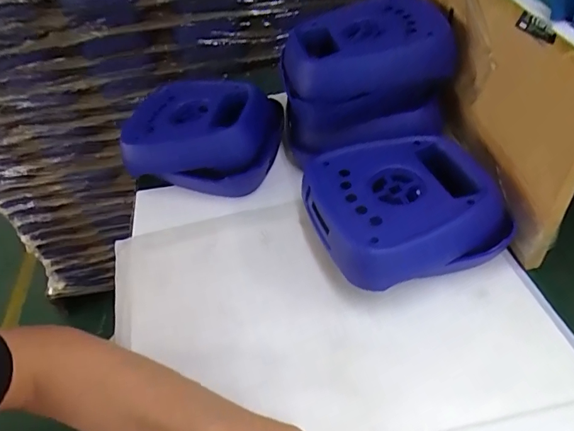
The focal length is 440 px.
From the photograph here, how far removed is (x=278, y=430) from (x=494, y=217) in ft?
0.878

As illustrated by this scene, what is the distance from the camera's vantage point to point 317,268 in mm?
459

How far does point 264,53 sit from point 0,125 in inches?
21.95

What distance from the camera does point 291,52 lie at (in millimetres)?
604

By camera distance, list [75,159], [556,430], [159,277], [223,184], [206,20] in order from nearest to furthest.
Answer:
[556,430]
[159,277]
[223,184]
[206,20]
[75,159]

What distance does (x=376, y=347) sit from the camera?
39.2cm

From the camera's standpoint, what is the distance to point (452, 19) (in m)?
0.505

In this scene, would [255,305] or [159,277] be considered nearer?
[255,305]

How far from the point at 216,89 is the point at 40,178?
2.093 ft

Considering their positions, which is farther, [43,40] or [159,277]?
[43,40]

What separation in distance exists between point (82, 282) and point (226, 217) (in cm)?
99.0

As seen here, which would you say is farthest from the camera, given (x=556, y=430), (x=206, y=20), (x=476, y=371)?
(x=206, y=20)

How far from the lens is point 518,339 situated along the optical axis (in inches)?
15.10

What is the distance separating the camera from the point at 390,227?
39.4 centimetres

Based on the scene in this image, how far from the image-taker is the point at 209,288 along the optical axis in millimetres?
462

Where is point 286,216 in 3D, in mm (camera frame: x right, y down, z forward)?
(-1, 1, 498)

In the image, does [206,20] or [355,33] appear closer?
[355,33]

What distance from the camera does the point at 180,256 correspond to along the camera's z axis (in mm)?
486

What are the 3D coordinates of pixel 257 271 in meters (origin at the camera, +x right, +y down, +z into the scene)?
(-0.032, 0.059, 0.465)

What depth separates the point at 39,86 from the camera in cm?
86.6

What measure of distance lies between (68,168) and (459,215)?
90.6cm

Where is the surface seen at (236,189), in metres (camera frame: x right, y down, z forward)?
(-0.062, -0.031, 0.536)

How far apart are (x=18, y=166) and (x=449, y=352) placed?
0.969 meters
